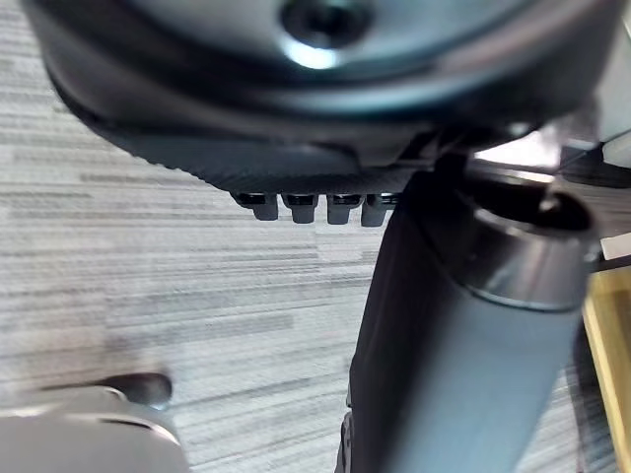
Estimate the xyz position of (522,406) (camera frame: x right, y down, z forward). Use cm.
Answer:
(2.9, 2.3, 4.4)

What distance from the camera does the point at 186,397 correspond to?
1.598 feet

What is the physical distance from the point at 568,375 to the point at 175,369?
0.999m

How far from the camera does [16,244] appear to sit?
0.433m

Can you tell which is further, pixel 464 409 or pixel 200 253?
pixel 200 253

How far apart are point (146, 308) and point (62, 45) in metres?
0.525

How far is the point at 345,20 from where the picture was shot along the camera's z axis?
3.9 centimetres

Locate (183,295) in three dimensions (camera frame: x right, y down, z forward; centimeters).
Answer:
(-24.7, 7.6, 50.6)

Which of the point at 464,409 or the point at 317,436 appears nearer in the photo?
the point at 464,409

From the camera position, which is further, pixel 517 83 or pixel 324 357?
pixel 324 357

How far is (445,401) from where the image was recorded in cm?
4.5

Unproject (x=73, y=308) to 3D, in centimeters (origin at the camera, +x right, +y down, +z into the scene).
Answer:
(-38.7, 8.9, 44.6)

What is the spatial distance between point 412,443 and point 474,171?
0.046 metres

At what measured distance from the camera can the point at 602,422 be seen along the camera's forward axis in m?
0.827

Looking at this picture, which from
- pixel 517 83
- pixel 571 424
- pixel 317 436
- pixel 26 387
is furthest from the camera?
pixel 571 424

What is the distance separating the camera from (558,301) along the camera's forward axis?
40 mm

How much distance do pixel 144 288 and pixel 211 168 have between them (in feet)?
1.675

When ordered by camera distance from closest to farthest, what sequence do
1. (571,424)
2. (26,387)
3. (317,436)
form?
(26,387), (317,436), (571,424)

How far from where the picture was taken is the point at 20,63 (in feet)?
1.528

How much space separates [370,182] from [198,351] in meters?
0.528

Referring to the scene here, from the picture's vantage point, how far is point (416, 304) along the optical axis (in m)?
0.047

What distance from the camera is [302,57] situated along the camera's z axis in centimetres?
4.2

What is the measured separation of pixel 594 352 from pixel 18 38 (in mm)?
1398
